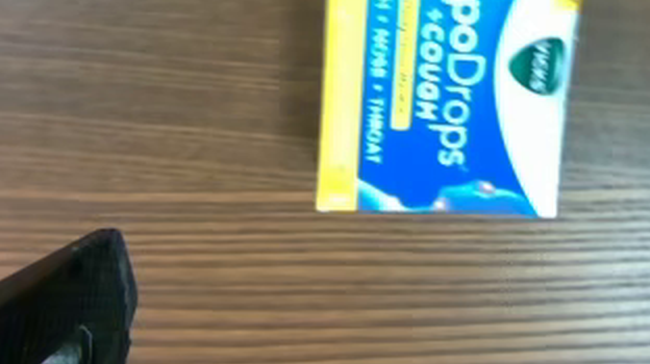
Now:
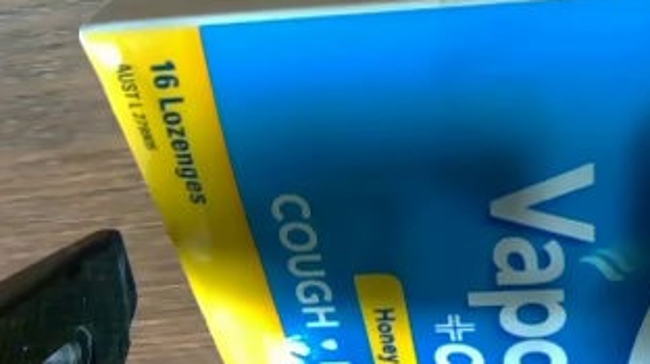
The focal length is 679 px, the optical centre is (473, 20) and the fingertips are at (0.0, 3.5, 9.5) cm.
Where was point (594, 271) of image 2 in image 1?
out of view
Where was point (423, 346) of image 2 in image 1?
[420, 23]
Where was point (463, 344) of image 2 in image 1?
[436, 24]
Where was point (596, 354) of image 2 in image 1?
[488, 38]
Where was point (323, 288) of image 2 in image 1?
out of view
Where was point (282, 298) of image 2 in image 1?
out of view
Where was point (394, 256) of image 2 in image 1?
out of view
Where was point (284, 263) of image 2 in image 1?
out of view
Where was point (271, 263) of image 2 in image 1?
out of view
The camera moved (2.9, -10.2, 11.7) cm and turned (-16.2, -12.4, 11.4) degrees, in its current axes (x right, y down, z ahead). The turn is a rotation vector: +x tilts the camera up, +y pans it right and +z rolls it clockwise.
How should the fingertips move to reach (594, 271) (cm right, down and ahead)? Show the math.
Match in image 1: out of view, so can't triangulate
Depth by eye: about 7.8 cm
Right of the camera = (x - centre x) * depth / focal length = (594 - 473) * 7.8 / 679 = 1.4 cm
Down from the camera = (y - centre y) * depth / focal length = (271 - 20) * 7.8 / 679 = 2.9 cm
From the fingertips = (right, down, depth) - fingertips = (1.4, 2.9, 7.8) - (0.0, 3.5, 9.5) = (1.4, -0.6, -1.7) cm
Between the fingers? maybe
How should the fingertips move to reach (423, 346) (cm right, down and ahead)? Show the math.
Match in image 1: (420, 23)
Lens distortion: small
Corrected for the turn = (420, 23) rotated by (16.2, 12.4, -11.4) degrees = (550, -178)
Parallax in y = -178 - 346 = -524 px
Pixels from centre = -178 - 20 = -198 px
Depth = (focal length * move down - pixels from centre * move ahead) / parallax = (679 * (-10.2) - (-198) * 11.7) / (-524) = (-6925.8 - (-2316.6)) / (-524) = -4609.2 / (-524) = 8.8 cm
Right of the camera = (x - centre x) * depth / focal length = (423 - 473) * 8.8 / 679 = -0.6 cm
Down from the camera = (y - centre y) * depth / focal length = (346 - 20) * 8.8 / 679 = 4.2 cm
From the fingertips = (right, down, depth) - fingertips = (-0.6, 4.2, 8.8) - (0.0, 3.5, 9.5) = (-0.6, 0.7, -0.7) cm
Between the fingers? yes
